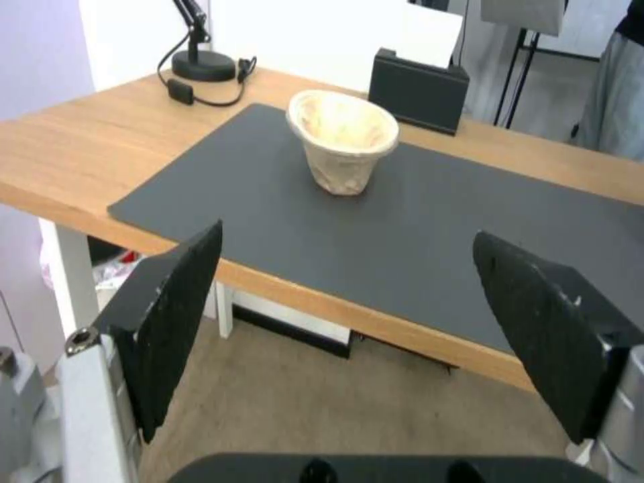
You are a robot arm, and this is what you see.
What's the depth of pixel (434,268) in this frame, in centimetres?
About 38.1 cm.
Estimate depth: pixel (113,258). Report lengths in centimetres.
About 99.6 cm.
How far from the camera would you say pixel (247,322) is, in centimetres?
About 156.0 cm.
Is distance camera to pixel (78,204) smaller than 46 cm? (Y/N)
Y.
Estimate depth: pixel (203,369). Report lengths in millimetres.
About 1349 mm.
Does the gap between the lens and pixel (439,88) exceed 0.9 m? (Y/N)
N.
